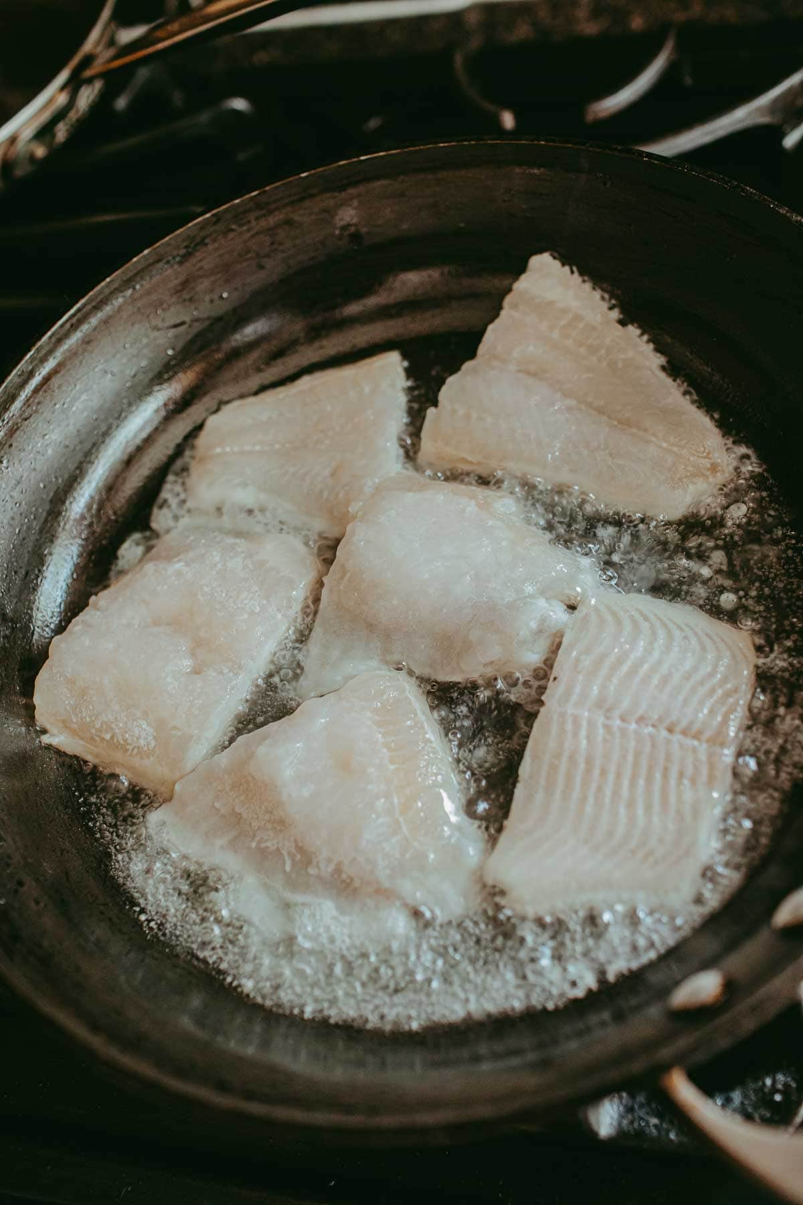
Depth of the white fish fillet located at (337, 800) from the viewer, in cm? A rough figure will do.
39 cm.
